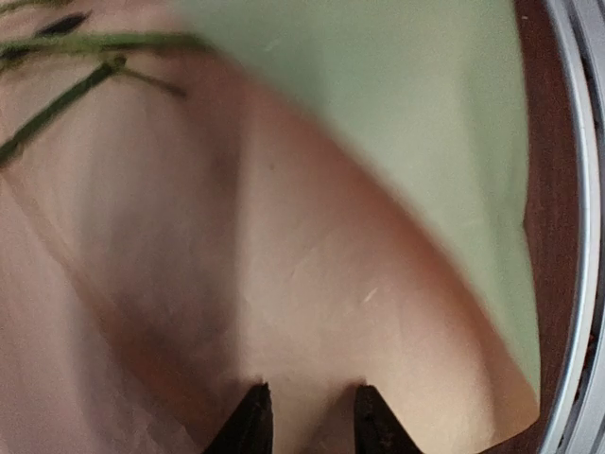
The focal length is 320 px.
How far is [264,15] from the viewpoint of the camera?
0.295 feet

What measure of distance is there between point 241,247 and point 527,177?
9.8 centimetres

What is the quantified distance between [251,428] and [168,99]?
0.101 m

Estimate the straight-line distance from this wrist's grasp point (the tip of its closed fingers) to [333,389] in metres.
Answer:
0.008

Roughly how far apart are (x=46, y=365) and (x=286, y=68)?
0.148m

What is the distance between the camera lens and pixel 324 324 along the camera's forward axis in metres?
0.092

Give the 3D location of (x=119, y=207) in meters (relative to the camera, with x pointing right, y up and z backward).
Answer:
(-0.063, 0.010, -0.092)

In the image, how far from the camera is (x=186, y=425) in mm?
92

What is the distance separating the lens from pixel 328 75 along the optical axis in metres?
0.090

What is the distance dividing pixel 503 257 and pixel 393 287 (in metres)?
0.039

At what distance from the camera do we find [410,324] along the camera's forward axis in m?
0.091

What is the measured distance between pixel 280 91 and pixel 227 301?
0.216 ft

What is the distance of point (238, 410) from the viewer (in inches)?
2.94

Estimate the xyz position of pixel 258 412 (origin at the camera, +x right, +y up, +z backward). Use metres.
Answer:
(-0.014, -0.048, -0.076)

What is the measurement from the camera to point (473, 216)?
91 millimetres

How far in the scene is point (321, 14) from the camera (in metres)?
0.090

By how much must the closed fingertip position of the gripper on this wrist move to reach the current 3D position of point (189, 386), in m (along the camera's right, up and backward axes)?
(-0.042, 0.003, 0.000)

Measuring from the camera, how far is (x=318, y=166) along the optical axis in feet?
0.298

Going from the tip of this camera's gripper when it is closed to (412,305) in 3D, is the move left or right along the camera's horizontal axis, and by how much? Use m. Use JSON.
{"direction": "right", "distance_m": 0.030}

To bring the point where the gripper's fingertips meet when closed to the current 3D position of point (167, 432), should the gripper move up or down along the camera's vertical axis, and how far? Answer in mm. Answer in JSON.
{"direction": "down", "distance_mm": 19}

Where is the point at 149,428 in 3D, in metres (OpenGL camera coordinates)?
(-0.060, -0.072, -0.094)
